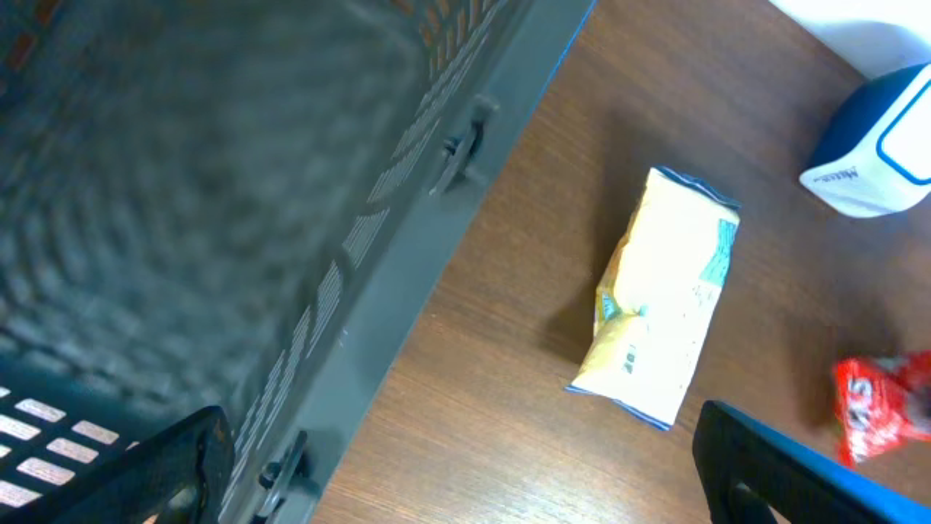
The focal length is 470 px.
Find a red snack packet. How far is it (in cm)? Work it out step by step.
Pixel: (883, 384)
Edge pixels: (881, 359), (888, 448)
Span in the image = √((888 − 881)² + (448 − 359)²) = 89 px
Actual span ≈ 8.7 cm
Depth = focal length × actual span / span in the image = 470 × 8.7 / 89 = 45.9 cm
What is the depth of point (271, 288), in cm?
36.5
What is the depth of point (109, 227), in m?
0.344
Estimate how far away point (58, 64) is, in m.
0.334
